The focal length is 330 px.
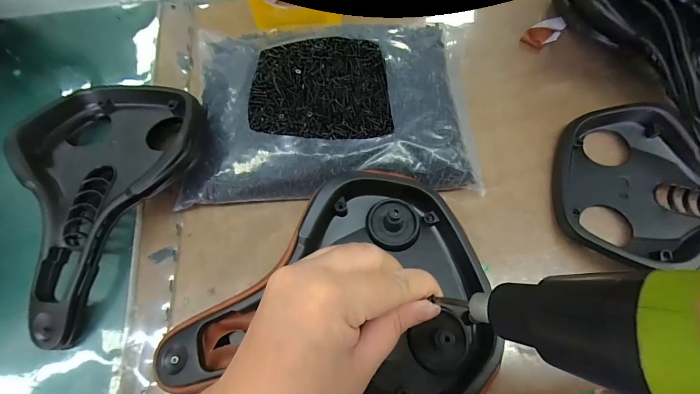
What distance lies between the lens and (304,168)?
0.997ft

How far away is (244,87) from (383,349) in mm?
277

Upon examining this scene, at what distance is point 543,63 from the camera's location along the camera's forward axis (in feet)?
1.26

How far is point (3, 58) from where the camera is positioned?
38.1 cm

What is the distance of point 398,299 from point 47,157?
0.35 m

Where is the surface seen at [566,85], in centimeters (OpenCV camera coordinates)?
(24.4, -12.5, 37.1)

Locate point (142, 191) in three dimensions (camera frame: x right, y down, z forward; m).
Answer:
(-0.173, -0.005, 0.276)

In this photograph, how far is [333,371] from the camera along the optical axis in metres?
0.14

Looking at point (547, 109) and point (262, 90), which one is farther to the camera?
point (547, 109)

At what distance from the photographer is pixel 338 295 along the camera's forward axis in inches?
5.62

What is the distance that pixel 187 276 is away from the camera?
304 mm

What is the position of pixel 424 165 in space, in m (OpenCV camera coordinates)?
(0.069, -0.029, 0.305)

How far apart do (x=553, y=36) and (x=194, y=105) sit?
41.4 cm

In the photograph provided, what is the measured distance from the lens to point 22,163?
294 millimetres

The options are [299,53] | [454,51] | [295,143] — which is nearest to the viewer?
[295,143]

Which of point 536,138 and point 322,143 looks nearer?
point 322,143

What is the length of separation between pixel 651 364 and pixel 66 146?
0.44 metres

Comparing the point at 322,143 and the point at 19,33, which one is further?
the point at 19,33

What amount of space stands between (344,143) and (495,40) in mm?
242

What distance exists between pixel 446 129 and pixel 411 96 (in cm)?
4.6

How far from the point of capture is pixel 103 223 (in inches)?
11.16

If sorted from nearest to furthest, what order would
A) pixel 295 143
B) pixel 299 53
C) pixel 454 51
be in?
pixel 295 143 < pixel 299 53 < pixel 454 51

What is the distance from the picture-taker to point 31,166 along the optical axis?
0.976ft
